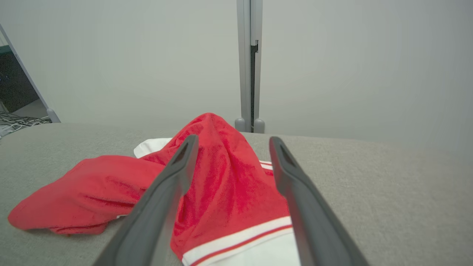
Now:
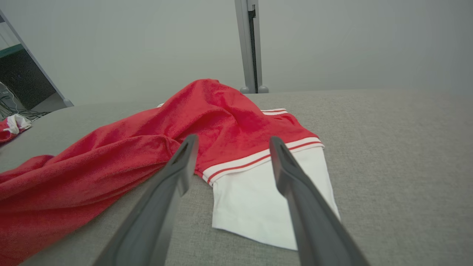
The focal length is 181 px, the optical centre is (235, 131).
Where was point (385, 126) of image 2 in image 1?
[397, 197]
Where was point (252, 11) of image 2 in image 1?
[255, 46]
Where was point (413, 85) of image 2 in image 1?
[410, 133]
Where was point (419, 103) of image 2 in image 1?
[428, 167]
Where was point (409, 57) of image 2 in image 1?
[408, 106]
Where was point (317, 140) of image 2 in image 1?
hidden
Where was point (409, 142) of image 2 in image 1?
[426, 222]
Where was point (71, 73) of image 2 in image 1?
[58, 84]
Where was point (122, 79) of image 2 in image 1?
[111, 97]
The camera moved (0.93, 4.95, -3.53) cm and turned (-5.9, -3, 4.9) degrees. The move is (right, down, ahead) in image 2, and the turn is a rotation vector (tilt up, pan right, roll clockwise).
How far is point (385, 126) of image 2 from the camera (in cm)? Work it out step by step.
Same point in image 1: (397, 197)
Lens distortion: too large to triangulate
Estimated depth ≈ 24.8 cm
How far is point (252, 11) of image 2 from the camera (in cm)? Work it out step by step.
Same point in image 1: (255, 46)
Lens distortion: small
Without the rotation = (255, 46) rotated by (5.9, 3, -4.9) degrees = (257, 19)
Disparity in y = 19 - 11 = 8 px, too small to triangulate
Estimated depth ≈ 52.9 cm
